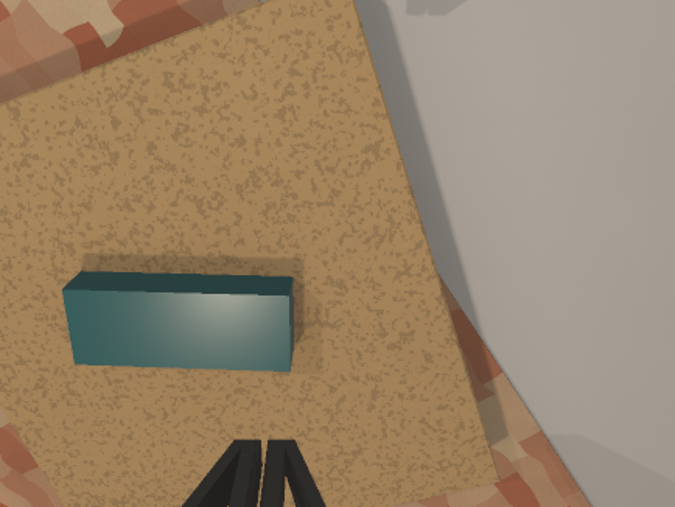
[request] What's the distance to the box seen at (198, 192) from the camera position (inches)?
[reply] 7.8
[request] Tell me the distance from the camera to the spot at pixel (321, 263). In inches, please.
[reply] 8.1
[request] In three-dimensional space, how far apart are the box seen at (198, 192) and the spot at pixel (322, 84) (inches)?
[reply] 2.1
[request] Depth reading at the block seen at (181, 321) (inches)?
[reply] 7.8
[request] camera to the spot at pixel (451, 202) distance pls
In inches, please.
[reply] 8.7
